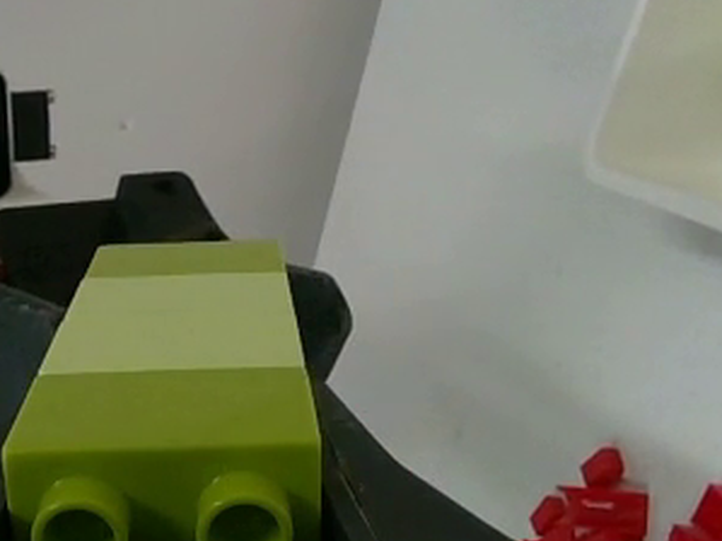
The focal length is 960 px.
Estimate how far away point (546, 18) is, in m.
0.50
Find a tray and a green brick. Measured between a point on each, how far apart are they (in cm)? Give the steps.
Tray: at (667, 51), depth ≈ 32.3 cm
Green brick: at (172, 390), depth ≈ 10.5 cm
Difference in the image plane ≈ 18.0 cm
Depth difference = 32.3 − 10.5 = 21.8 cm
Straight-line distance = √(difference in the image plane² + depth difference²) = √(18.0² + 21.8²) = 28.3 cm
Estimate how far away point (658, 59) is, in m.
0.32
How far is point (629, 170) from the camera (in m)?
0.32
